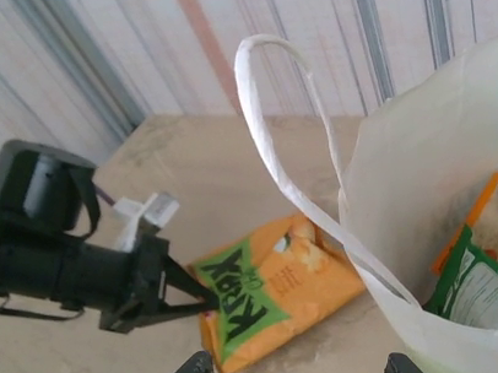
Test: the yellow-orange packet at (x=279, y=279) width greater than 7 cm?
Yes
How far back from the lens is the yellow-orange packet at (x=279, y=279) in cm?
~49.8 cm
How far does the green packet at (x=477, y=293) lie from the point of view of this shot in cm?
~30.0 cm
